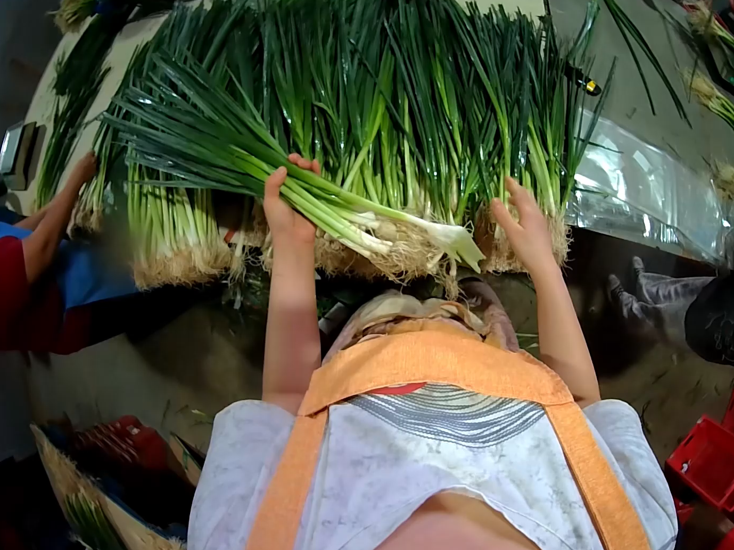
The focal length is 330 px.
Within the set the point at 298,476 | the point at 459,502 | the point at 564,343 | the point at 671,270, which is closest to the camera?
the point at 459,502

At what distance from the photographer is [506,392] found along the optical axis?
0.760ft

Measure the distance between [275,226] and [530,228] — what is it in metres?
0.333

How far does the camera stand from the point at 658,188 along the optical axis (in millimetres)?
536

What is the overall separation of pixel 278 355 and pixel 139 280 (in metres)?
0.441

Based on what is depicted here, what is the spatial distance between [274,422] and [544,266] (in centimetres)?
37.4

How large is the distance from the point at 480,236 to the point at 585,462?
1.505ft

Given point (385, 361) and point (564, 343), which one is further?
point (564, 343)

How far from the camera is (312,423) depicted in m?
0.245

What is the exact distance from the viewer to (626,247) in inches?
47.99

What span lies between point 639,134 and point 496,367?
2.539 feet

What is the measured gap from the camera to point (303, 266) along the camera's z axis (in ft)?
1.356

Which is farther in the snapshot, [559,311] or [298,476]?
[559,311]

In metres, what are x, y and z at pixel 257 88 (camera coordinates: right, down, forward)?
(-0.262, -0.431, 0.644)

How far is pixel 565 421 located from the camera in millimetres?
204

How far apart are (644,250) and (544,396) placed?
1.527 meters

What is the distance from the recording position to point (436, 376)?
0.249 meters

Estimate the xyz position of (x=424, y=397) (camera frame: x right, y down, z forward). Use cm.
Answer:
(4.5, 9.7, 24.5)

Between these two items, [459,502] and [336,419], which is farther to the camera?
[336,419]

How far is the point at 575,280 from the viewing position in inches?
53.71

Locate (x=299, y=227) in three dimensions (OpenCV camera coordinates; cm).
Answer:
(-8.6, -6.0, 40.8)

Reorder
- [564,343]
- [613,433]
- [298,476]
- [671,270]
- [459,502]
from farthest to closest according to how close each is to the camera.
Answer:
[671,270] > [564,343] > [613,433] > [298,476] > [459,502]

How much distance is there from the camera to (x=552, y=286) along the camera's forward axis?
38.7 cm
